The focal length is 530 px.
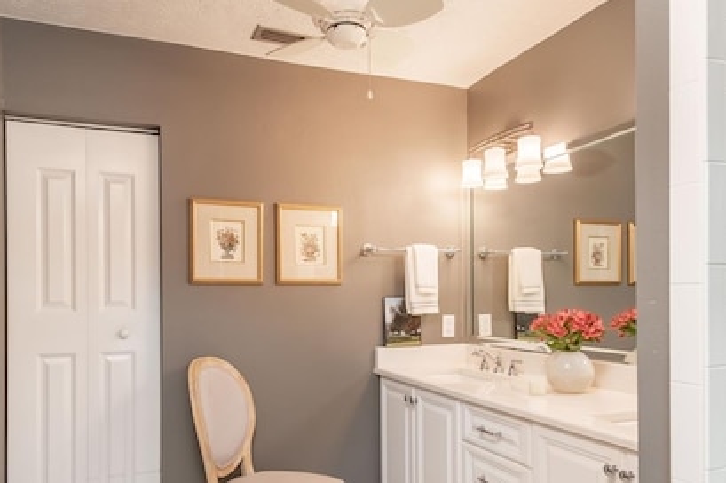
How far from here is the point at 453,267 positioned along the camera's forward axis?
121 inches

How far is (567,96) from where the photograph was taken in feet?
8.28

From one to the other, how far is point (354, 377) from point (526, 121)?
5.08ft

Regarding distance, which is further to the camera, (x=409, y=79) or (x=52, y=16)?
(x=409, y=79)

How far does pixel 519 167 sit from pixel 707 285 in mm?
1607

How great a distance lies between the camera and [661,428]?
1188 mm

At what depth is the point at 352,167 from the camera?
2.87 m

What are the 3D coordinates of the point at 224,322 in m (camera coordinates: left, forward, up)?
(0.67, 2.50, -0.39)

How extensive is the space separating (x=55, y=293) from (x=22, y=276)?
0.16 metres

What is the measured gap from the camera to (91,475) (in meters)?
2.26

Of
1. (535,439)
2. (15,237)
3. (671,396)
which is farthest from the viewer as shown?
(15,237)

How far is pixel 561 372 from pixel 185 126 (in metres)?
1.97

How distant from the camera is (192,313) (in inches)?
95.9

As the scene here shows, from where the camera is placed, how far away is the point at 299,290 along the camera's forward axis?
2.68m

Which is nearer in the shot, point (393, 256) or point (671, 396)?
point (671, 396)

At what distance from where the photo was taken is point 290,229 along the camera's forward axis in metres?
2.67

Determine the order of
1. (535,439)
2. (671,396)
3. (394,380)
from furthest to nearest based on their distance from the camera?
(394,380), (535,439), (671,396)

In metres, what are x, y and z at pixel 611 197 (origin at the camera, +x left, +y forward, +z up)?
(-1.00, 2.28, 0.17)

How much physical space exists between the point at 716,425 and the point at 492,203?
1.91 m

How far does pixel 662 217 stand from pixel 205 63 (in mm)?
2112

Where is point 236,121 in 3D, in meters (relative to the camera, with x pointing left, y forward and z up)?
(0.63, 2.61, 0.59)

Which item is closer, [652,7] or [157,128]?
[652,7]

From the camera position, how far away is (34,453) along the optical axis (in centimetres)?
216
